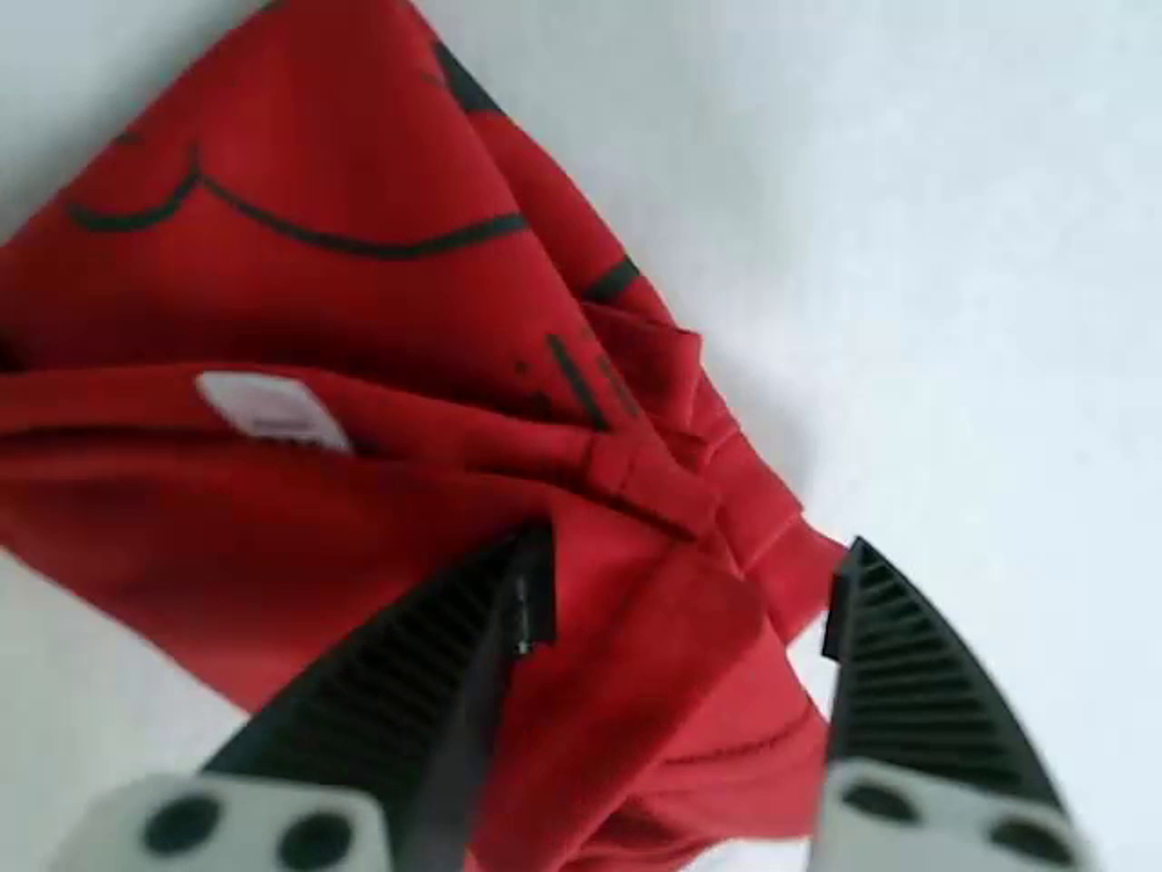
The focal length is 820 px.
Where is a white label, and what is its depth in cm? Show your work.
Location: (273, 411)
Edge pixels: (203, 397), (335, 419)
Apparent span = √((335 - 203)² + (419 - 397)²) = 134 px
Actual span ≈ 2.1 cm
Depth = focal length · actual span / apparent span = 820 · 2.1 / 134 = 12.9 cm
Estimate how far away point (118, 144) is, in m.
0.13
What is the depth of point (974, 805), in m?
0.07
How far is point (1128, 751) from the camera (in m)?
0.20
